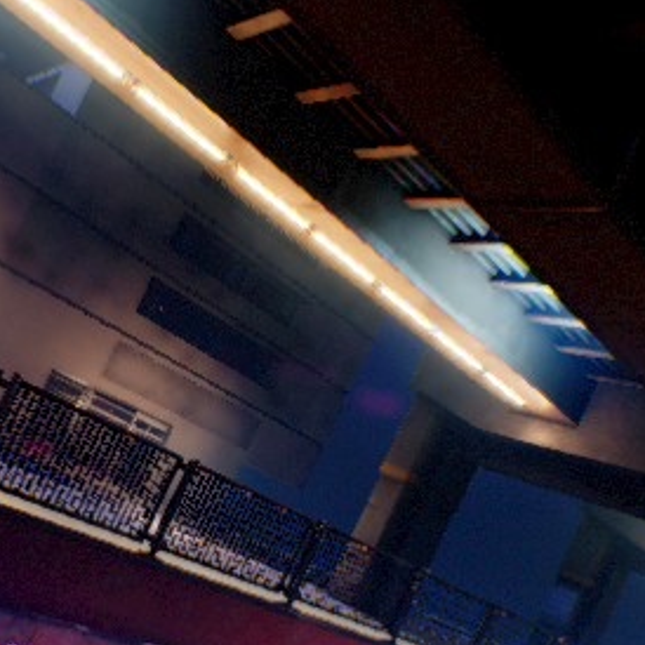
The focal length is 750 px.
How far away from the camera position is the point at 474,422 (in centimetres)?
2456

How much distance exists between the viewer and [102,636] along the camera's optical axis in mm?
7422

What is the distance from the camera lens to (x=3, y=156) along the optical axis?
26.2 m

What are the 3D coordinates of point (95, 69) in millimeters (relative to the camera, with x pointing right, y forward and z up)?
(-4095, 13556, 4430)

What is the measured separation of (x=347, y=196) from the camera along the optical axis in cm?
1565

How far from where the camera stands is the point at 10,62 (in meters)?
56.2

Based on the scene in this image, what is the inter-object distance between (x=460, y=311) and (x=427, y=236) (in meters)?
2.15

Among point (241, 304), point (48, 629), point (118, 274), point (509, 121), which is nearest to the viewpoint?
point (48, 629)

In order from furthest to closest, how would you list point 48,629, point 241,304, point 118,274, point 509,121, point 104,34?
point 241,304, point 118,274, point 104,34, point 509,121, point 48,629

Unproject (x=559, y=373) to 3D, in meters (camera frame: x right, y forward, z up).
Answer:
(6.07, 21.56, -1.50)

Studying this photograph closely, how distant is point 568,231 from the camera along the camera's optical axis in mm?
12344

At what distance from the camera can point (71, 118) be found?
27823 mm

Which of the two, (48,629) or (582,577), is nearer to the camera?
(48,629)

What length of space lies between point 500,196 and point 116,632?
831 centimetres

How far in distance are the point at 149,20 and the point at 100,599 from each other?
9075 millimetres

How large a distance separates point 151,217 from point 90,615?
24.6 m

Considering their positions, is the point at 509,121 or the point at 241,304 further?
the point at 241,304

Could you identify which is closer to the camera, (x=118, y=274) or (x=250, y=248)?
(x=118, y=274)

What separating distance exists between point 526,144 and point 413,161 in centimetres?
511

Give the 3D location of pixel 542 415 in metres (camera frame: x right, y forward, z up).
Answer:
(6.11, 23.05, -2.82)

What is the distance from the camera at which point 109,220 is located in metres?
29.2

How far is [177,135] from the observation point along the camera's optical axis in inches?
583

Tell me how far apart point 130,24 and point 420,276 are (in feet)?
26.8
